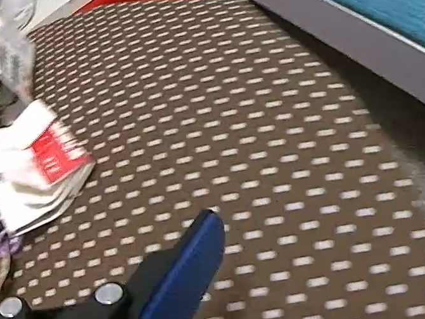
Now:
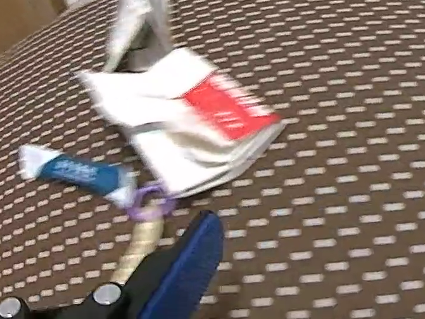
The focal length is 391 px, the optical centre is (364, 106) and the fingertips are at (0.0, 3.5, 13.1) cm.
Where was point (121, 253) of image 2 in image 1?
out of view
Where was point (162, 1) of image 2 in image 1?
[22, 58]
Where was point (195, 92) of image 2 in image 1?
[39, 141]
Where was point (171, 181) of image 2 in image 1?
[9, 223]
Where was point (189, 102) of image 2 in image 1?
[34, 150]
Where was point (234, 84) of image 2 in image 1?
[65, 129]
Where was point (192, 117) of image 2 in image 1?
[31, 164]
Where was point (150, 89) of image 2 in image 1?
[8, 143]
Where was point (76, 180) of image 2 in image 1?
out of view
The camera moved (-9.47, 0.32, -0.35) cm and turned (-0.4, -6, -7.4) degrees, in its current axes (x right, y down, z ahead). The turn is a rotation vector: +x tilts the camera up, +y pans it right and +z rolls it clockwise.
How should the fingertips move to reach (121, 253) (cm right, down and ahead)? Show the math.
Match in image 1: out of view, so can't triangulate
Estimated depth ≈ 15.6 cm
Right of the camera ≈ -12.1 cm
Down from the camera ≈ 7.3 cm
Offset = (right, down, depth) - fingertips = (-12.1, 7.3, 15.6) - (0.0, 3.5, 13.1) = (-12.1, 3.8, 2.5) cm
Would closing now pinch that exact spot? no
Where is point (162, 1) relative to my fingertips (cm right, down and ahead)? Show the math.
Match in image 1: (22, 58)
Lens distortion: too large to triangulate
Estimated depth ≈ 24.9 cm
Right of the camera ≈ -14.7 cm
Down from the camera ≈ -7.6 cm
Offset = (right, down, depth) - fingertips = (-14.7, -7.6, 24.9) - (0.0, 3.5, 13.1) = (-14.7, -11.1, 11.8) cm
Would closing now pinch that exact spot? no
